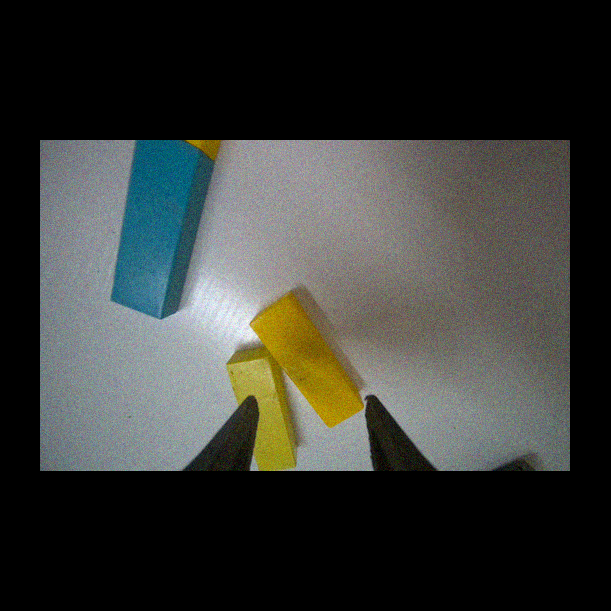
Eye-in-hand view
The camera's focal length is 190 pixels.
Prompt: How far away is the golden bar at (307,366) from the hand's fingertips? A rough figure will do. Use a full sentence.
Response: The distance separating the golden bar at (307,366) from the fingertips is 28 millimetres.

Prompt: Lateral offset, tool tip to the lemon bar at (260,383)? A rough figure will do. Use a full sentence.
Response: For the fingers to line up with the lemon bar at (260,383), the hand should shift 32 millimetres left.

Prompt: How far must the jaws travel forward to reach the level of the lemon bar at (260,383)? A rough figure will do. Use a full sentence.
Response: Projected onto the approach axis, the distance from the fingertips to the lemon bar at (260,383) comes to 23 millimetres.

